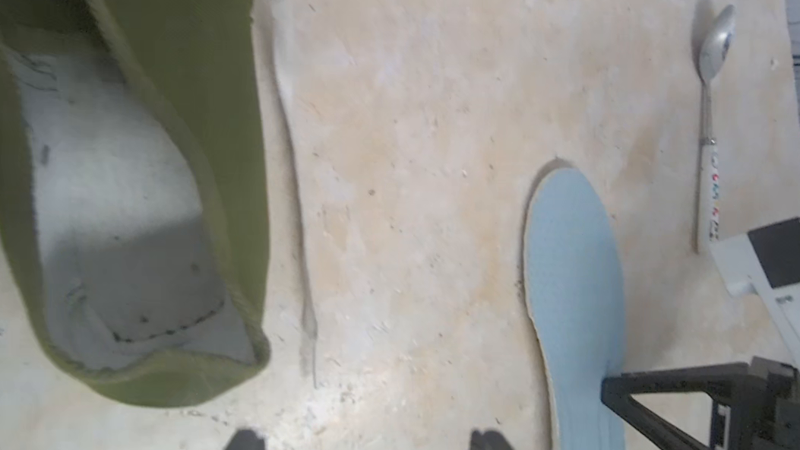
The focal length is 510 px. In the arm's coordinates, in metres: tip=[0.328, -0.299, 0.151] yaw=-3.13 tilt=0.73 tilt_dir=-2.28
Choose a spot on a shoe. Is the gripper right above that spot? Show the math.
Shoe: pixel (191, 30)
Where the gripper would land: (188, 307)
Gap right in the picture ≈ -0.012 m
Gap up in the picture ≈ 0.092 m
Picture right, in the arm's axes = (cos(yaw), sin(yaw)) = (cos(-3.13), sin(-3.13)) = (-1.000, -0.012)
Picture up, in the arm's axes = (-sin(yaw), cos(yaw)) = (0.012, -1.000)
Move = gap right × picture right + gap up × picture up = -0.012 × (-1.000, -0.012) + 0.092 × (0.012, -1.000) = (0.013, -0.092) m
Target = tip + move = (0.328, -0.299) + (0.013, -0.092) = (0.341, -0.391) m
Length of the move = √(0.013² + (-0.092)²) = 0.093 m
Lined up (within 0.02 m)? 0.093 ≥ 0.02, so no
